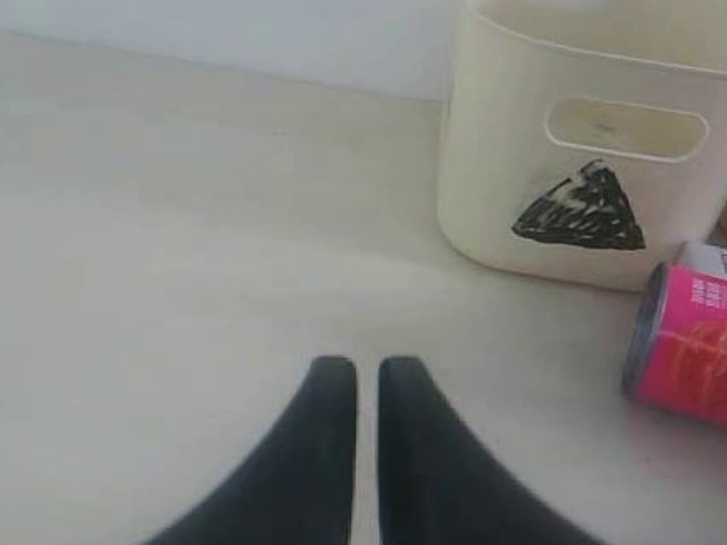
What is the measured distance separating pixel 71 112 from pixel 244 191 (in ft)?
0.501

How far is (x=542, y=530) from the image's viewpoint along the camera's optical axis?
0.232 feet

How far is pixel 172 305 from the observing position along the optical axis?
41.4 centimetres

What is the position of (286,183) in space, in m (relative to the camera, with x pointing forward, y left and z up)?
(0.527, 0.050, 0.058)

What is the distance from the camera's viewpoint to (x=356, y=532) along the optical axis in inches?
4.04

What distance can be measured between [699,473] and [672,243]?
0.444ft

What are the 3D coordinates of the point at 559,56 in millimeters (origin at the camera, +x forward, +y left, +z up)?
(379, -91, 101)

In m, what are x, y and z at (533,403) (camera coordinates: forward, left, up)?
(0.388, -0.080, -0.061)

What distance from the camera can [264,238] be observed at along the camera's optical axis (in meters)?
0.472

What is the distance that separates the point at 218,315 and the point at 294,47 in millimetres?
320

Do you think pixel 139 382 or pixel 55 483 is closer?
pixel 55 483

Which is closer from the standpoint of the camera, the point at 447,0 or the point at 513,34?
the point at 513,34

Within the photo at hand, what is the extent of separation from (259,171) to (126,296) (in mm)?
152

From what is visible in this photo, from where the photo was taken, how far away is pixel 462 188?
0.457 m

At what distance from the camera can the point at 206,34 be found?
66.0cm

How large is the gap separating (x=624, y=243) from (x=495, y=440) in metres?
0.148

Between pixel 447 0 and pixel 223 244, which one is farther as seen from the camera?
pixel 447 0

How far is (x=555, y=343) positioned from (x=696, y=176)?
112 mm

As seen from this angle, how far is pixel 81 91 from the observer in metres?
0.599

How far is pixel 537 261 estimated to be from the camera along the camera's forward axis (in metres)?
0.461

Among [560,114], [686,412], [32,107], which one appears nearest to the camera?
[686,412]

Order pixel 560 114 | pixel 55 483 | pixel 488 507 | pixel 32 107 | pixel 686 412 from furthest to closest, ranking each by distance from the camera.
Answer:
pixel 32 107 → pixel 560 114 → pixel 686 412 → pixel 55 483 → pixel 488 507

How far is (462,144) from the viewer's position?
0.447 m
